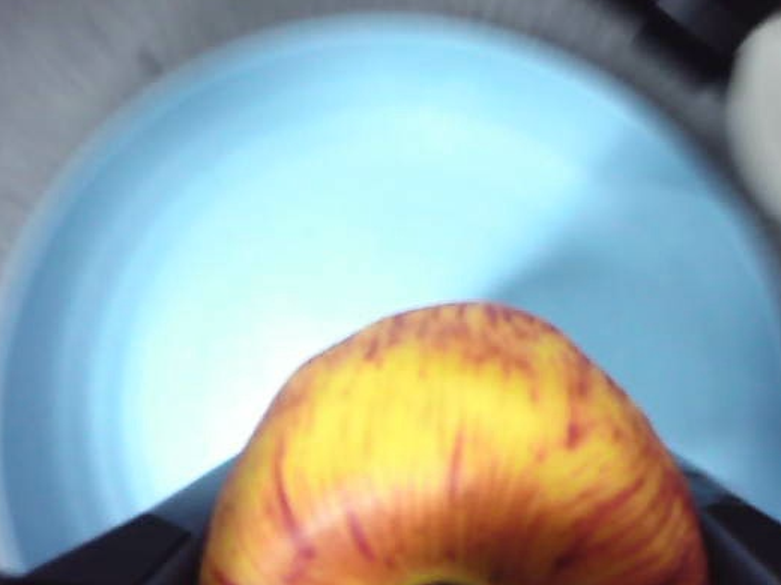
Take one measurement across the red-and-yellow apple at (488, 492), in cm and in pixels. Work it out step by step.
Real size ≈ 6.3 cm
Edges: (223, 492), (687, 492)
Apparent size = 687 - 223 = 464 px
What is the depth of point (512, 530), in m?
0.080
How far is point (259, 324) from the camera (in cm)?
18.6
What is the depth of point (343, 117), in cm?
17.9
